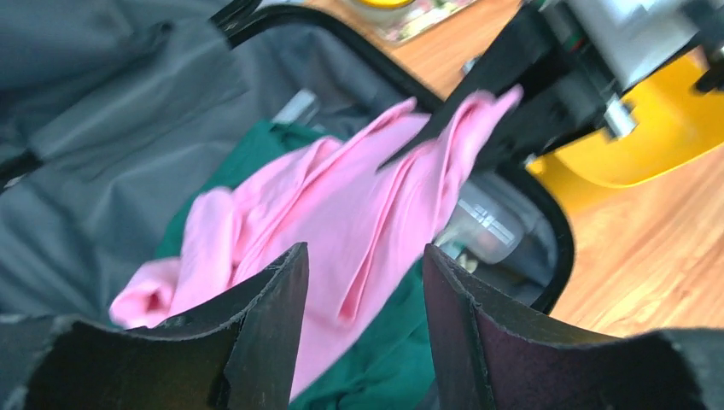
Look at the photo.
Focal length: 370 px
1. is the robot's hand on the left or right of the yellow bowl at pixel 597,166 in this shot?
Left.
2. The yellow bowl at pixel 597,166 is where the teal garment at pixel 378,379 has to end up. Which way does it move, left or right?
Right.
3. If the gripper were moved 500 millimetres forward, would its fingertips pass beyond the yellow bowl at pixel 597,166? Return a boolean.
True
4. Image-space vertical direction of the teal garment at pixel 378,379 relative to the yellow bowl at pixel 597,166: up or down?
Down.
